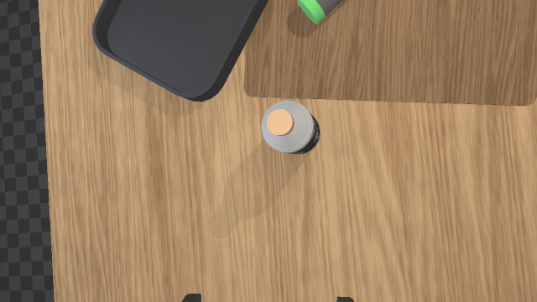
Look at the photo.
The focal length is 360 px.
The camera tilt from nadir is 13°.
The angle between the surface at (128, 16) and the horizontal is 0°.
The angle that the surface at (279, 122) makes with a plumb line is 90°.
